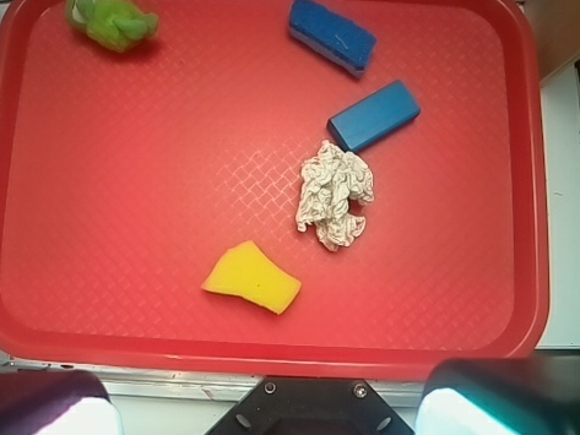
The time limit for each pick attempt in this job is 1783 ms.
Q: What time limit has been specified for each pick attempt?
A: 1783 ms
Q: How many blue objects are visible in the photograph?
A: There are two blue objects.
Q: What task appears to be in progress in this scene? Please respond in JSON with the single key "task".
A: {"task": "picking up small items from a tray with a gripper"}
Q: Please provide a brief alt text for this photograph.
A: Assorted small objects on a red tray
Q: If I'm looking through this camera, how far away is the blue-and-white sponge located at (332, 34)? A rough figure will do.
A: about 31 cm
